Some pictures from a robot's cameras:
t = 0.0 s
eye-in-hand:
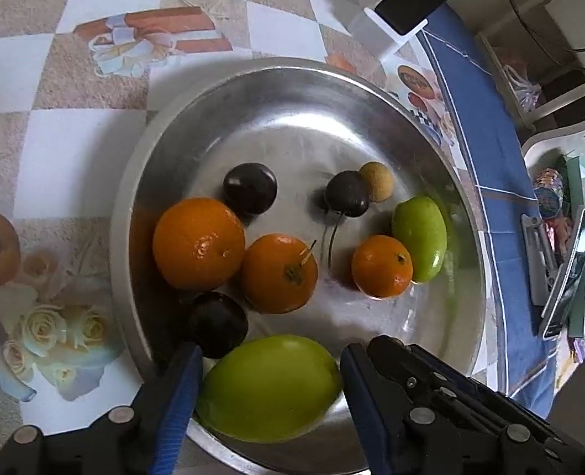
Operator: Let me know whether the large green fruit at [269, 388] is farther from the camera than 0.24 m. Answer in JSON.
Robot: {"value": false}
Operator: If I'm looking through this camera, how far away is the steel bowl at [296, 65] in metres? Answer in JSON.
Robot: {"value_m": 0.176}
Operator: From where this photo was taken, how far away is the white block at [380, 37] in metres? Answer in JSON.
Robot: {"value_m": 0.256}
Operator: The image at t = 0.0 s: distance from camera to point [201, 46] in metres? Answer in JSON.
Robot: {"value_m": 0.187}
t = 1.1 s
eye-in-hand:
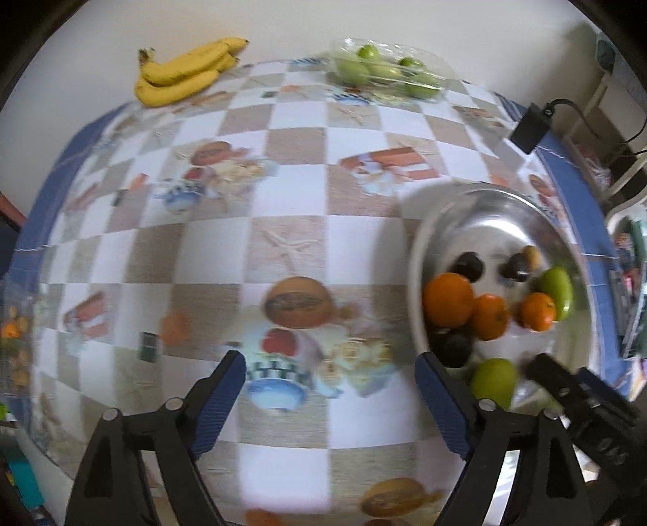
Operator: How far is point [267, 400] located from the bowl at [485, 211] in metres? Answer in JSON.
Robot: {"value_m": 0.249}
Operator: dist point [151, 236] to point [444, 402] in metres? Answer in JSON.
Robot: {"value_m": 0.263}
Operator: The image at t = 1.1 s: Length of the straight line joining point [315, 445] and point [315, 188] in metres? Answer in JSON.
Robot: {"value_m": 0.209}
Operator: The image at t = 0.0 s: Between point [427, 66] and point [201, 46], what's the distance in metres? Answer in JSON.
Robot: {"value_m": 0.255}
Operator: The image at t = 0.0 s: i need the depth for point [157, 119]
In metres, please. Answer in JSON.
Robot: {"value_m": 0.130}
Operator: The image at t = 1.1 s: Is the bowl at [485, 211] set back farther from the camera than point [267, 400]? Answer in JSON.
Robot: {"value": true}
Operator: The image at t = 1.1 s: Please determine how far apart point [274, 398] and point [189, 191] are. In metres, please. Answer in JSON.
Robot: {"value_m": 0.210}
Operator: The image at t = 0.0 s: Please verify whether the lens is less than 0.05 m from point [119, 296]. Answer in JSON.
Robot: {"value": false}
